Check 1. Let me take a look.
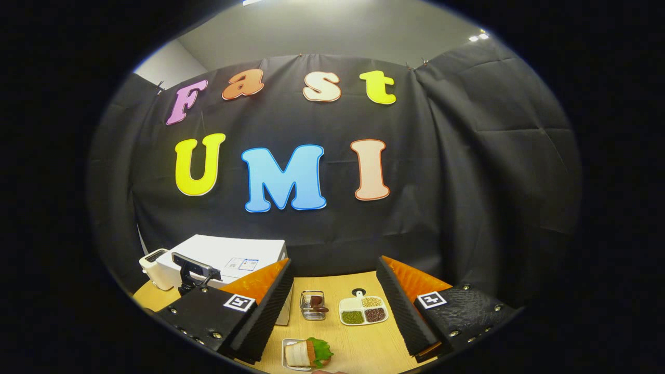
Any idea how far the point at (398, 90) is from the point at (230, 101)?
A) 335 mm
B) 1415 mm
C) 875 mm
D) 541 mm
C)

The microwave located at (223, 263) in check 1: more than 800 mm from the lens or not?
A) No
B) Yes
A)

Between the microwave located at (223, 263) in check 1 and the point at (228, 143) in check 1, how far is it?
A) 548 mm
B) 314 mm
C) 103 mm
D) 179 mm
A)

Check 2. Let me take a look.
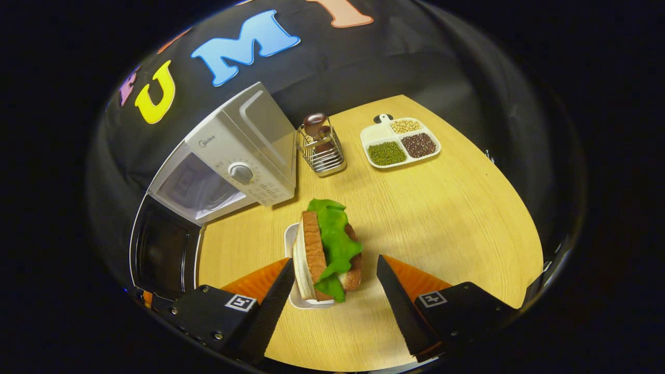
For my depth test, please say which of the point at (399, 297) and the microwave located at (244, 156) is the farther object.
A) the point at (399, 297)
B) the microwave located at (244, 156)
B)

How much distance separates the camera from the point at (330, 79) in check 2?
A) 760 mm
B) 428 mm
B)

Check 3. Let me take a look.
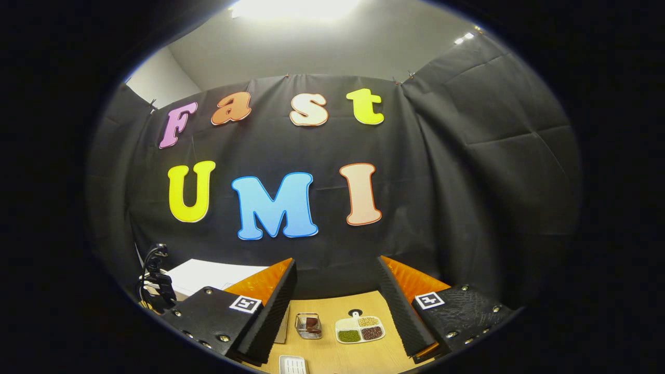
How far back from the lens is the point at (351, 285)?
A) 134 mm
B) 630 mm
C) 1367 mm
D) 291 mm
B)

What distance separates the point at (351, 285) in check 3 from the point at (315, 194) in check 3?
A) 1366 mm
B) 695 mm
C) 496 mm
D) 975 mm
C)

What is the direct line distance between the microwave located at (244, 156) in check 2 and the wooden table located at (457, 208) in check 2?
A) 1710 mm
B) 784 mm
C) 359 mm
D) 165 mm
C)

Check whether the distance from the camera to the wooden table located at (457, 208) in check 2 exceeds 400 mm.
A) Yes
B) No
B)

